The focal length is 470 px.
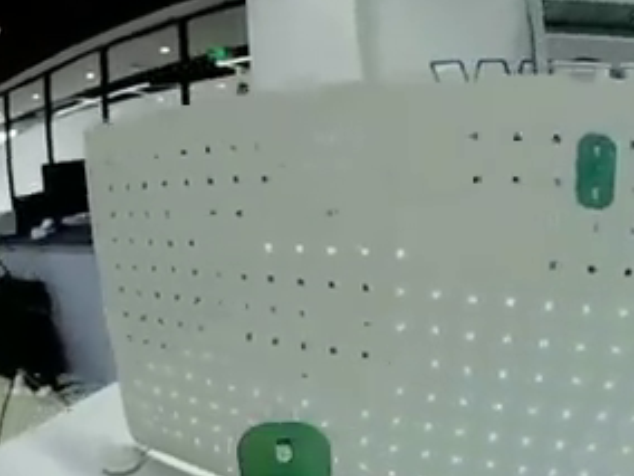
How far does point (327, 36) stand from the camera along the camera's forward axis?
254.2cm

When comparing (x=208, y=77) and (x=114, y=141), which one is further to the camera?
(x=208, y=77)

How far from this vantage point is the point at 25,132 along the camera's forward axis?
190.72 inches

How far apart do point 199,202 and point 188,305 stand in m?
0.096

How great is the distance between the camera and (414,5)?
2545 mm

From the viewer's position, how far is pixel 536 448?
293mm

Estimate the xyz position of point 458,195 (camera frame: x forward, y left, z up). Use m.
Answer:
(0.293, -0.091, 0.028)

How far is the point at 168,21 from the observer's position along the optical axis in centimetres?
381.9

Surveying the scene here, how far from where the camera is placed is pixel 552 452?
0.288 meters

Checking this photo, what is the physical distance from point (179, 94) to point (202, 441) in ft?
12.816

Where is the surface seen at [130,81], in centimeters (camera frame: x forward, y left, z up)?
(412.7, 176.1, 154.1)

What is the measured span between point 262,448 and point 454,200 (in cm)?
22.3

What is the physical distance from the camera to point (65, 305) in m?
2.254

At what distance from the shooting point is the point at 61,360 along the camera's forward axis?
231.9cm

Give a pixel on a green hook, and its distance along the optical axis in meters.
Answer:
(284, 470), 0.113 meters

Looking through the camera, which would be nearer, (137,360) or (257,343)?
(257,343)

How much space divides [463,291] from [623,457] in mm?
179

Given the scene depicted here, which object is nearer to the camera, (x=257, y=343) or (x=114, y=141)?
(x=257, y=343)
